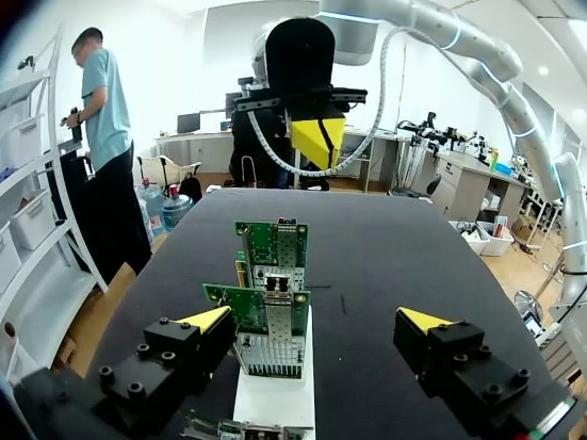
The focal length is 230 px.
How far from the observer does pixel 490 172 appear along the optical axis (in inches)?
56.37

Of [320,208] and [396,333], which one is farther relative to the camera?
[320,208]

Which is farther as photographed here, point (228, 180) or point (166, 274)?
point (228, 180)

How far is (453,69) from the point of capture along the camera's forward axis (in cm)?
193.0

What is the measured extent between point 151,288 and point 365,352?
1.082ft

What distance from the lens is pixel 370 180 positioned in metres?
2.937

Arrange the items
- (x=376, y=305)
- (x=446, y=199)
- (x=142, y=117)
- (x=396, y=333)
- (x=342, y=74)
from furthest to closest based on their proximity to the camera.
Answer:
1. (x=342, y=74)
2. (x=142, y=117)
3. (x=446, y=199)
4. (x=376, y=305)
5. (x=396, y=333)

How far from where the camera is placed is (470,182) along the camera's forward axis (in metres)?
1.445

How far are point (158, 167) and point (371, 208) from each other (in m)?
1.881

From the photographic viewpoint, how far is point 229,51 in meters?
2.240

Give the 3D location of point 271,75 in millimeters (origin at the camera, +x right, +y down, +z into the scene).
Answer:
(-26, -146, 191)

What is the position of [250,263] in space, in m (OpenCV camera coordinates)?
(-0.041, 0.041, 0.207)

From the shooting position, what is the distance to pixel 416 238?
44.3 cm

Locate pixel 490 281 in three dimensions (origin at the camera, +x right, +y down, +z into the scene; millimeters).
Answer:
(391, 121, 306)

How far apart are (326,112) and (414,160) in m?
2.363

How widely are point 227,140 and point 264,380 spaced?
3.114m

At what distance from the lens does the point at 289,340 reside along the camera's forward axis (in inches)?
5.52

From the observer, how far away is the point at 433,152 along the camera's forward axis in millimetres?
1766

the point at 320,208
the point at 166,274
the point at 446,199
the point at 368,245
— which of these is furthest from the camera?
the point at 446,199

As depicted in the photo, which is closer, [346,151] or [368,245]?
[368,245]

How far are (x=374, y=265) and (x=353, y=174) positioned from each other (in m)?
2.765

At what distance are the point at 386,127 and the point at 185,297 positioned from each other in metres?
2.928

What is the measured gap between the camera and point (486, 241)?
1395 mm
